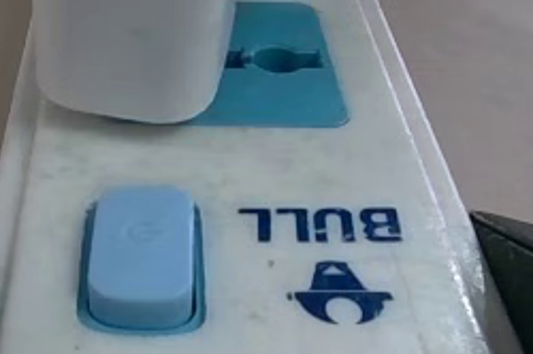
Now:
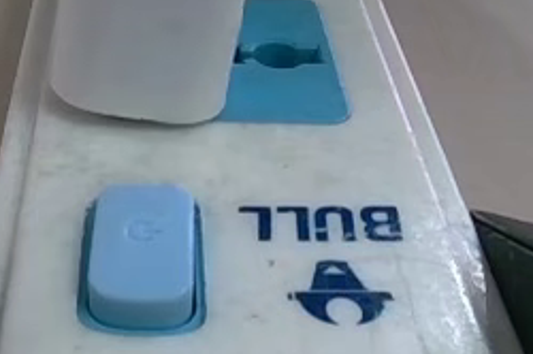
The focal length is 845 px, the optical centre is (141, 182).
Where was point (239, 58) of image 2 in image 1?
[237, 63]
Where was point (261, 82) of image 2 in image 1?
[260, 86]
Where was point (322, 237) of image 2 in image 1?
[322, 238]
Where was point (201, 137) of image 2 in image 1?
[201, 141]
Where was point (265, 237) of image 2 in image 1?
[264, 238]
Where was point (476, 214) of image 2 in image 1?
on the gripper
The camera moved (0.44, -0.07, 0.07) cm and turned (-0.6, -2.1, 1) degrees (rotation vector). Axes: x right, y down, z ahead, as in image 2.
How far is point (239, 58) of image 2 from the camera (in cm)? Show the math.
Same point in image 1: (237, 63)
Lens distortion: small
With the camera's turn undone = (237, 63) rotated by (0.6, 2.1, -1) degrees = (267, 51)
Shift in x = 267 - 239 = 28 px
Pixels from centre = 267 - 141 = 126 px
Depth = (focal length × move right - pixels from centre × move ahead) / shift = (845 × 0.44 - 126 × 0.07) / 28 = (371.8 - 8.82) / 28 = 362.98 / 28 = 13.0 cm
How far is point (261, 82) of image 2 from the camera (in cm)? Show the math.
Same point in image 1: (260, 86)
Lens distortion: small
With the camera's turn undone = (260, 86) rotated by (0.6, 2.1, -1) degrees = (290, 74)
Shift in x = 290 - 261 = 29 px
Pixels from centre = 290 - 141 = 149 px
Depth = (focal length × move right - pixels from centre × move ahead) / shift = (845 × 0.44 - 149 × 0.07) / 29 = (371.8 - 10.43) / 29 = 361.37 / 29 = 12.5 cm
